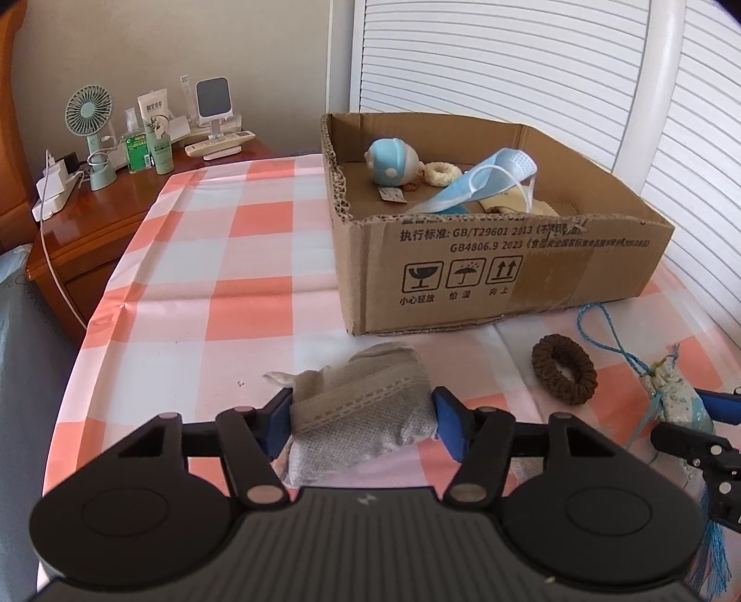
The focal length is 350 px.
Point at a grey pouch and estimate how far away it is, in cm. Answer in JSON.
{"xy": [353, 412], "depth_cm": 12.9}
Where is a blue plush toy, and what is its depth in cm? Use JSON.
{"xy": [394, 164], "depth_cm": 28.2}
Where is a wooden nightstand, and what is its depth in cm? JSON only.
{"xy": [91, 233], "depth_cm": 37.8}
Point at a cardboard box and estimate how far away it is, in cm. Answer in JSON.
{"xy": [407, 272], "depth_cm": 16.7}
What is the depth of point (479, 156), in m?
0.376
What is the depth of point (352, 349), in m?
0.194
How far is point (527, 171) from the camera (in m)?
0.181
